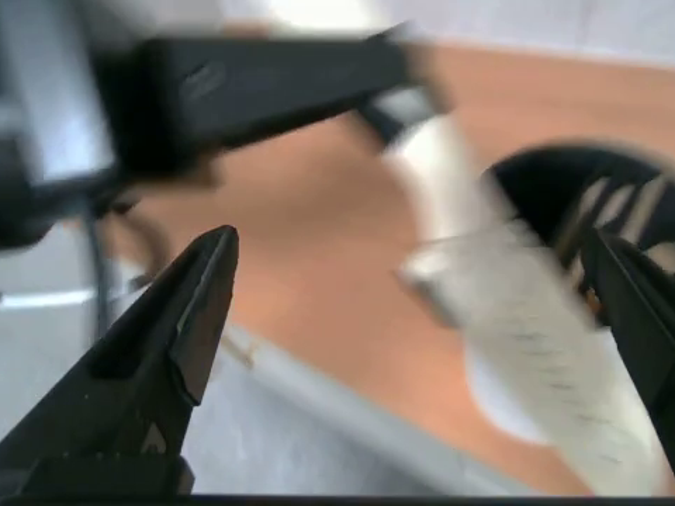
**At what distance from the camera does the point at (248,464) appear?**
Roughly 1.35 m.

**Report the point-to-point distance between the point at (398,262) and the point at (453,24).**
Roughly 0.46 m.

**Work out whether the point at (637,121) or the point at (564,243) is the more distant one.**
The point at (637,121).

